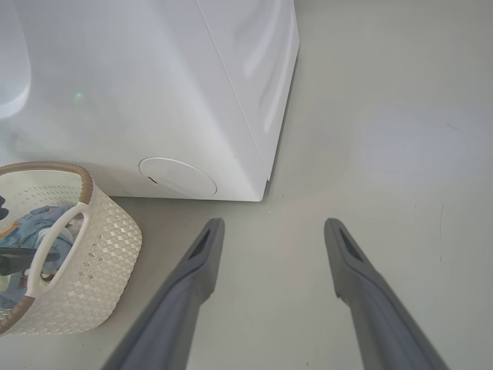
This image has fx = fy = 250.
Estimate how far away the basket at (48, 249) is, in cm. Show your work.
True span ~ 20.0 cm
Endpoints: (24, 333), (73, 165)
Apparent span = sqrt((73 - 24)**2 + (333 - 165)**2) = 175 px
Distance from the camera = focal length * true span / apparent span = 250 * 20.0 / 175 = 28.6 cm
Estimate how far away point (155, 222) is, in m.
0.42
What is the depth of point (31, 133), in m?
0.31
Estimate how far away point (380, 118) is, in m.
0.41
